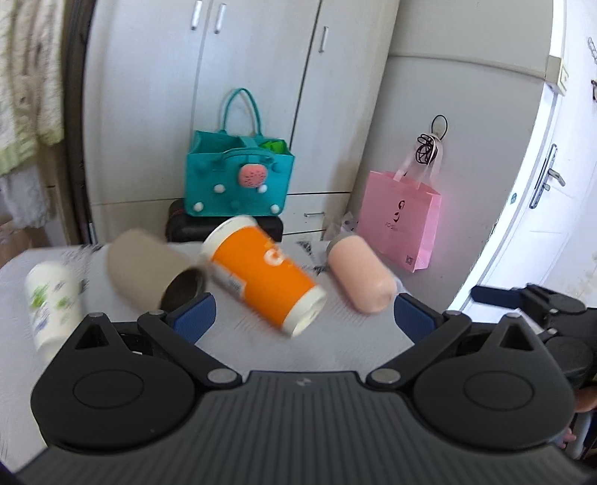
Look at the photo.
Q1. The wardrobe @ <261, 93> to pixel <489, 185>, how far?
A1. Approx. 0.739m

Q2. From where this photo was taken, how far away is the orange cup @ <261, 276>?
A2. Approx. 0.279m

Q3. Which one is farther, camera-wise: the wardrobe @ <261, 93> or the table @ <231, 335>?
A3. The wardrobe

Q4. Which is further into the scene, pixel <489, 185> or pixel <327, 202>?
A4. Pixel <327, 202>

